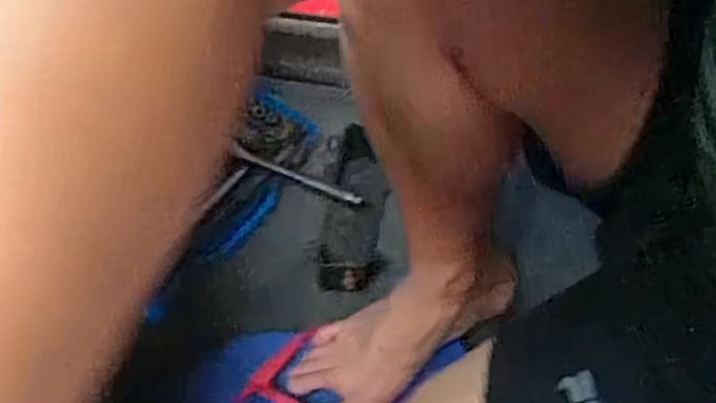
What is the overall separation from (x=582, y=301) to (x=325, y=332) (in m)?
0.284

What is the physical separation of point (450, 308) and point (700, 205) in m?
0.242

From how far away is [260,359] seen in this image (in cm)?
80.0

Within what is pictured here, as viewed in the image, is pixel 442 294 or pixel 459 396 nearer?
pixel 459 396

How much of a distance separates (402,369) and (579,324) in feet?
0.613

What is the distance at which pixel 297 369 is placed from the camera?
0.776 metres

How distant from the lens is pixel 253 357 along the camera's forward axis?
0.800 metres

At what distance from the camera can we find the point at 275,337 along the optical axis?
2.671 feet

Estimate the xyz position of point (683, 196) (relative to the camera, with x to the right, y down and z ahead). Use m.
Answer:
(0.241, -0.004, 0.566)

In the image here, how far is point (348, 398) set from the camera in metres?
0.750

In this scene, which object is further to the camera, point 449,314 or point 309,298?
point 309,298

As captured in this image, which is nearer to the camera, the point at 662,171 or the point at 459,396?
the point at 662,171

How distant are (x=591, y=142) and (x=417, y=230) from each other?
197 mm

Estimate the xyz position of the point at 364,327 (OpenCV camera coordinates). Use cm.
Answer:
(0.7, 13.0, 78.9)

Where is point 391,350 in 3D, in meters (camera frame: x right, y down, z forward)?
(0.032, 0.144, 0.735)

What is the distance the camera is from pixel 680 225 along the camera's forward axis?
0.575 m

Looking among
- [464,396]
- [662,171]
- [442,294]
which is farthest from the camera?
[442,294]

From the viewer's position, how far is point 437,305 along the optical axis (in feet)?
2.334

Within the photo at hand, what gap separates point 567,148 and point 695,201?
4.24 inches

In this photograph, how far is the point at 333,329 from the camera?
0.796 metres

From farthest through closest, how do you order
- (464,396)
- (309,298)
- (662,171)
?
1. (309,298)
2. (464,396)
3. (662,171)

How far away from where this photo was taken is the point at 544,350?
2.039 ft

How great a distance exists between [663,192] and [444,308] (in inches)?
9.07
